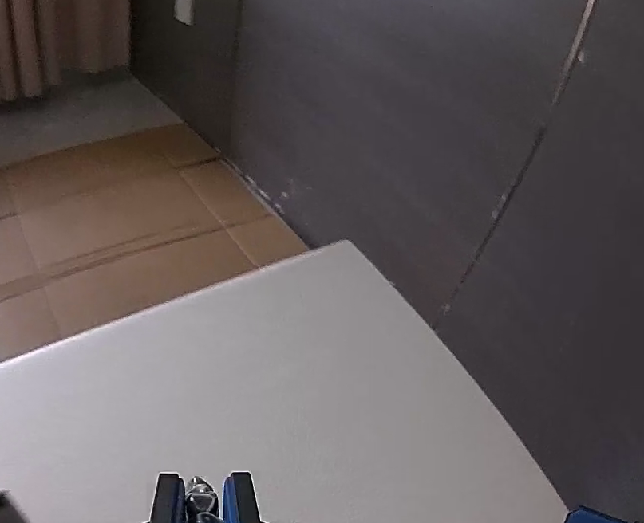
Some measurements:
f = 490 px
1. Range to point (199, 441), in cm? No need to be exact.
The depth is 27 centimeters.
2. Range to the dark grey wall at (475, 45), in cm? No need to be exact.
The depth is 63 centimeters.
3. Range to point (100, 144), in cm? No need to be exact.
The depth is 124 centimeters.
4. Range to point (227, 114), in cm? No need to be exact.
The depth is 119 centimeters.
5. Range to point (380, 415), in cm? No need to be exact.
The depth is 31 centimeters.
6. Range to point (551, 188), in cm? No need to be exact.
The depth is 61 centimeters.
